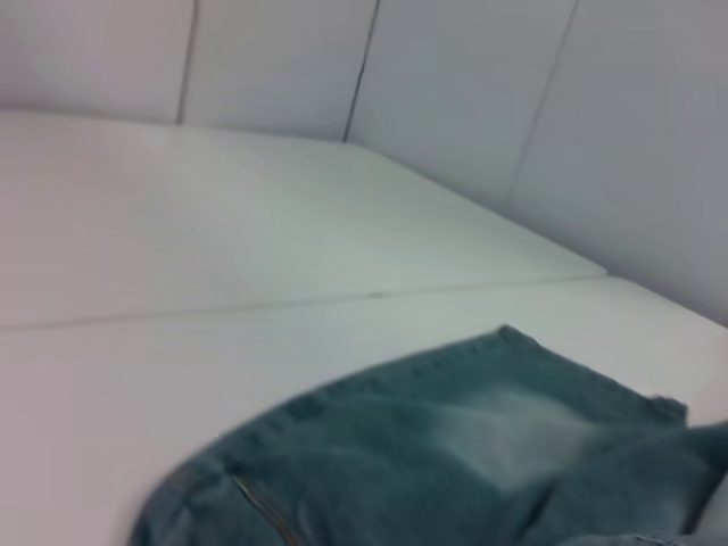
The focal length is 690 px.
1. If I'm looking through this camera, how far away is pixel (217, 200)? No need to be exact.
Approx. 82 centimetres
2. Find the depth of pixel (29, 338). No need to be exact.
Approx. 45 centimetres
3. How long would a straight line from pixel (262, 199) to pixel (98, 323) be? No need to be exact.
Approx. 40 centimetres
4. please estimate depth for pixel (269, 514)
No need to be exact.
Approx. 35 centimetres
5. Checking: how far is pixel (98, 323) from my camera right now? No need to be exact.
Approx. 49 centimetres
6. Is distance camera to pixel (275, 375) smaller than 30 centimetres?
No
